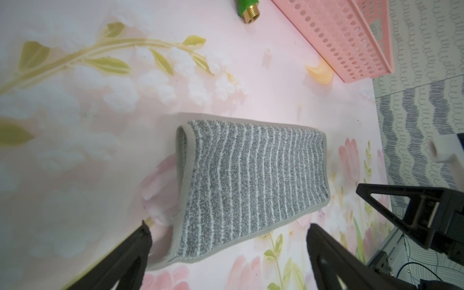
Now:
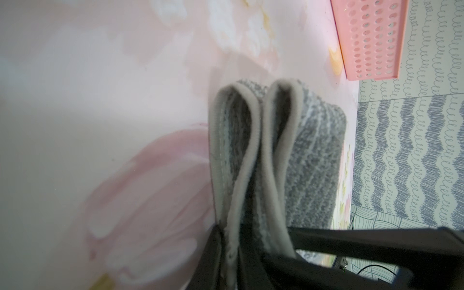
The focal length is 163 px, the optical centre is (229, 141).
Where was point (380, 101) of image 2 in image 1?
[403, 91]
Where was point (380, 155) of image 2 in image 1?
[417, 148]
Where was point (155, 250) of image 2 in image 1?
[171, 211]
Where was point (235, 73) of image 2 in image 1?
[210, 115]
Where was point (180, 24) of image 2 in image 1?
[174, 102]
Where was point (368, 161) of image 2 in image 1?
[404, 156]
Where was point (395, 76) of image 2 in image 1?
[388, 70]
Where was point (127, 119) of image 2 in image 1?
[154, 150]
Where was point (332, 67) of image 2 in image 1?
[316, 79]
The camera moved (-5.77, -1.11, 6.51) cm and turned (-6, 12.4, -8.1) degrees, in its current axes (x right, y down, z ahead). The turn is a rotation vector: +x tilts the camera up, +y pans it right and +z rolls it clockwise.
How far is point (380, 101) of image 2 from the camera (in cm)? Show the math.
Match in image 1: (403, 91)
Lens distortion: small
With the camera's turn undone = (403, 91) rotated by (6, -12.4, 8.1) degrees = (349, 102)
Shift in x = 349 - 380 = -31 px
Pixels from centre = 349 - 229 = 120 px
Depth = (focal length * move right - pixels from centre * move ahead) / shift = (163 * (-5.77) - 120 * 6.51) / (-31) = (-940.51 - 781.2) / (-31) = -1721.71 / (-31) = 55.5 cm
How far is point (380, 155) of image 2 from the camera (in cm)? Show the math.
Match in image 1: (417, 148)
Lens distortion: small
With the camera's turn undone = (417, 148) rotated by (6, -12.4, 8.1) degrees = (349, 150)
Shift in x = 349 - 380 = -31 px
Pixels from centre = 349 - 229 = 120 px
Depth = (focal length * move right - pixels from centre * move ahead) / shift = (163 * (-5.77) - 120 * 6.51) / (-31) = (-940.51 - 781.2) / (-31) = -1721.71 / (-31) = 55.5 cm
